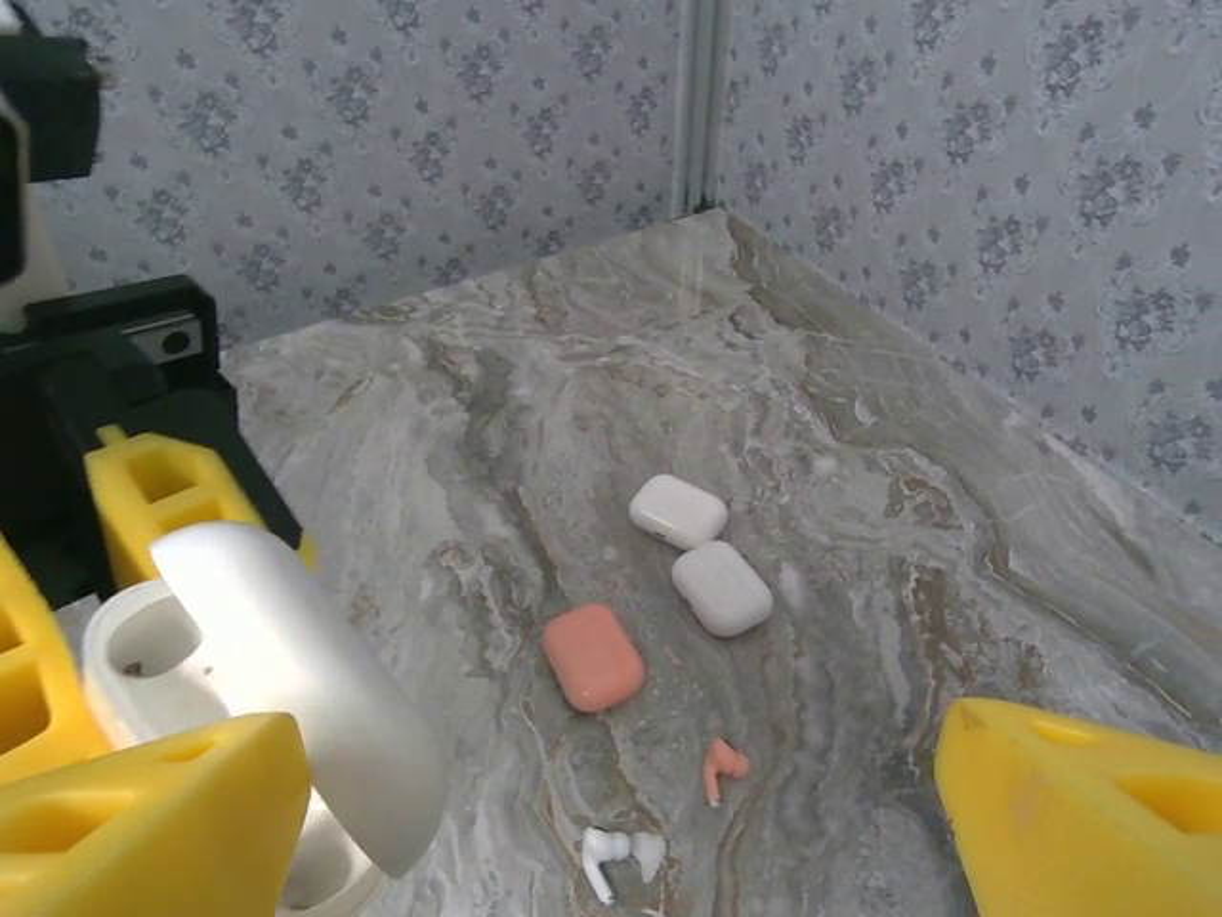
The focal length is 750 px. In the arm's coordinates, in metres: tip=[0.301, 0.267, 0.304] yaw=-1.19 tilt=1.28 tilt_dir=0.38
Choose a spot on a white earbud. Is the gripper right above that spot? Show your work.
White earbud: at (600, 845)
Where the gripper would land: below the image
Offset right in the image ≈ -0.005 m
Offset up in the image ≈ 0.089 m
Image right, in the arm's axes = (cos(yaw), sin(yaw)) = (cos(-1.19), sin(-1.19)) = (0.372, -0.928)
Image up, in the arm's axes = (-sin(yaw), cos(yaw)) = (0.928, 0.372)
Move = offset right * image right + offset up * image up = -0.005 * (0.372, -0.928) + 0.089 * (0.928, 0.372) = (0.081, 0.038) m
Target = tip + move = (0.301, 0.267) + (0.081, 0.038) = (0.382, 0.305) m
Length of the move = sqrt(0.081^2 + 0.038^2) = 0.089 m
Lined up (within 0.02 m)? 0.089 >= 0.02, so no
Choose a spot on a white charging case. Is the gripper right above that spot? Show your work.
White charging case: at (715, 577)
Where the gripper would land: below the image
Offset right in the image ≈ 0.061 m
Offset up in the image ≈ 0.234 m
Image right, in the arm's axes = (cos(yaw), sin(yaw)) = (cos(-1.19), sin(-1.19)) = (0.372, -0.928)
Image up, in the arm's axes = (-sin(yaw), cos(yaw)) = (0.928, 0.372)
Move = offset right * image right + offset up * image up = 0.061 * (0.372, -0.928) + 0.234 * (0.928, 0.372) = (0.240, 0.030) m
Target = tip + move = (0.301, 0.267) + (0.240, 0.030) = (0.541, 0.297) m
Length of the move = sqrt(0.240^2 + 0.030^2) = 0.242 m
Lined up (within 0.02 m)? 0.242 >= 0.02, so no
